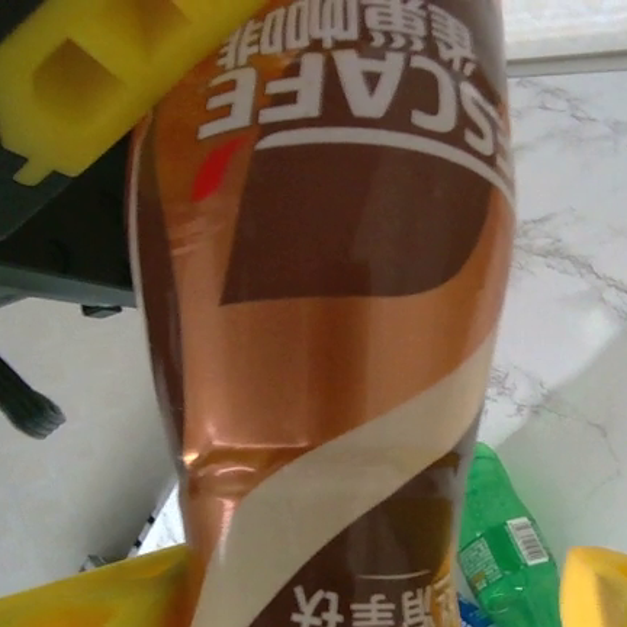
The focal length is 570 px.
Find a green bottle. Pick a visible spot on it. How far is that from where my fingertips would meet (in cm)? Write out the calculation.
Where the fingertips would meet: at (395, 573), depth ≈ 9.3 cm
Green bottle: at (505, 562), depth ≈ 35.8 cm
Forward = object depth - fingertip depth = 35.8 - 9.3 = 26.5 cm
Right of the fingertips ≈ 7.1 cm
Down from the fingertips ≈ 9.5 cm
Total distance = √(forward² + right² + down²) = √(26.5² + 7.1² + 9.5²) = 29.0 cm
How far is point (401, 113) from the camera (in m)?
0.066
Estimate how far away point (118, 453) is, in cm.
66.0
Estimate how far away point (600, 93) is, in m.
0.559
